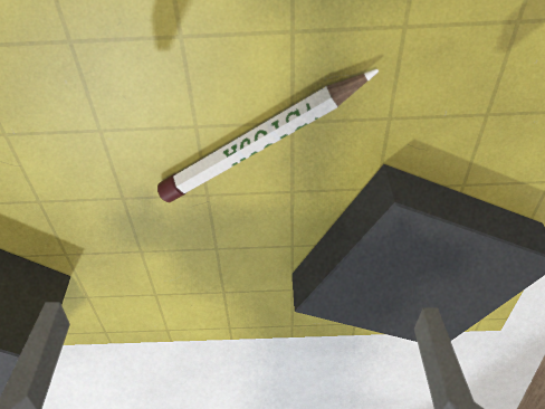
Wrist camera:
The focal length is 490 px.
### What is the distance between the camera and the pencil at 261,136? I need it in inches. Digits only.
7.0

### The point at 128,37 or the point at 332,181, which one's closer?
point at 128,37

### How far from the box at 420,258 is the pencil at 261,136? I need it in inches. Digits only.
3.4

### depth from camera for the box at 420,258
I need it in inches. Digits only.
8.2

